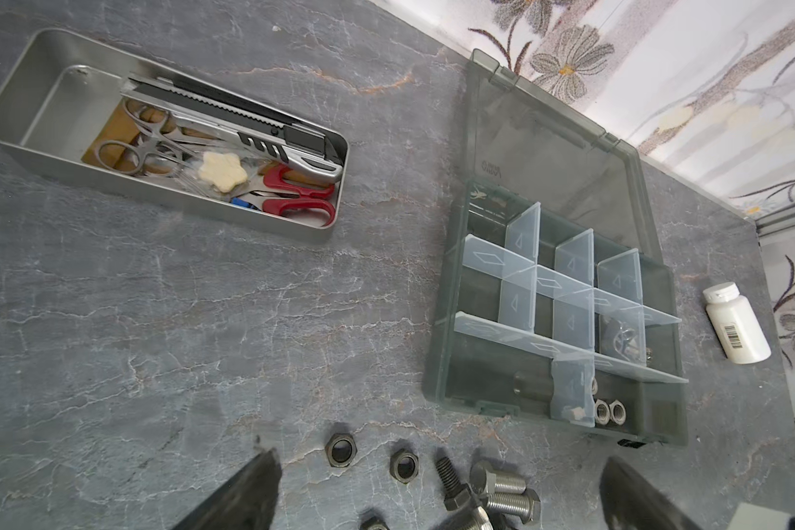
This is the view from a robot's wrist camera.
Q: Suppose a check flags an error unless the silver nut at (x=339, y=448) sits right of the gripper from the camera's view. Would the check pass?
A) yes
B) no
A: B
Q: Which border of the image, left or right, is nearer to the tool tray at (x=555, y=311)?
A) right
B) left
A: A
